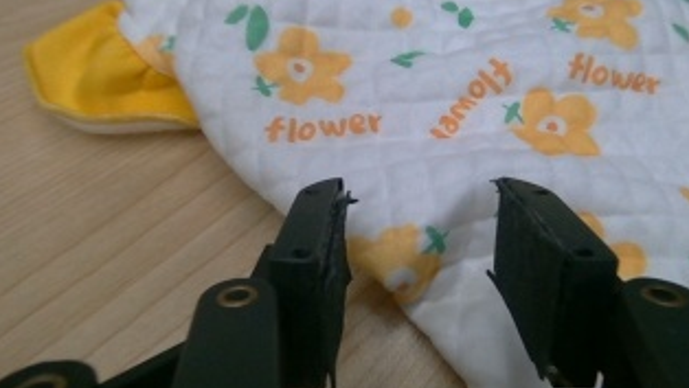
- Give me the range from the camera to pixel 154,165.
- Approx. 150 millimetres
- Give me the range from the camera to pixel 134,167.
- Approx. 151 millimetres
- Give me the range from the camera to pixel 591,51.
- Approx. 140 millimetres
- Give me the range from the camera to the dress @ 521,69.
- Approx. 137 millimetres
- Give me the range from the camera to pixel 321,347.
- Approx. 75 millimetres
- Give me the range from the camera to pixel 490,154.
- Approx. 124 millimetres
